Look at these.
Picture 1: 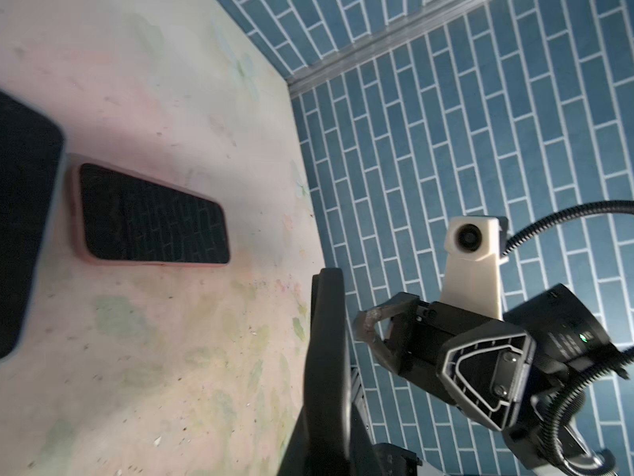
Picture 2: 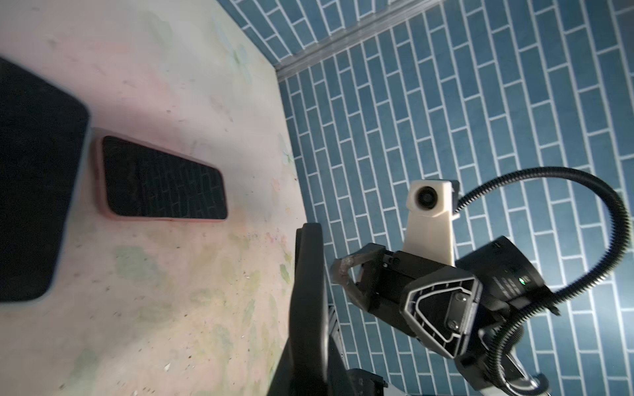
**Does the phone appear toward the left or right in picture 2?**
left

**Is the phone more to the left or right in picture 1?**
left

